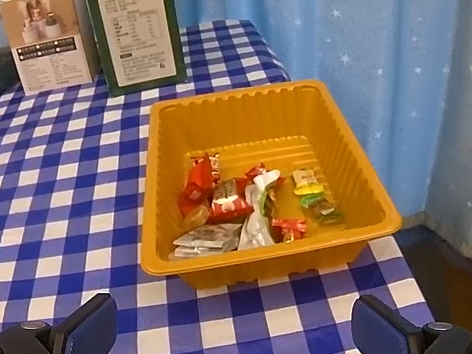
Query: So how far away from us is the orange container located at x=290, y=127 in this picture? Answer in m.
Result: About 0.579 metres
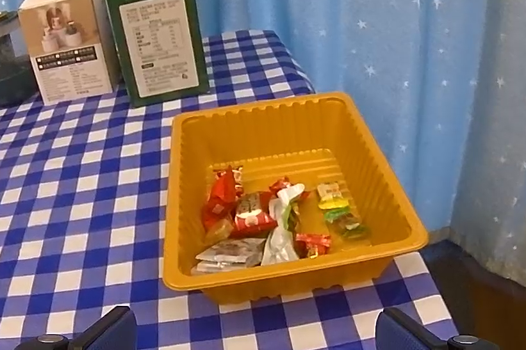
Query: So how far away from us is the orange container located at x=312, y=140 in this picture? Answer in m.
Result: About 0.580 metres
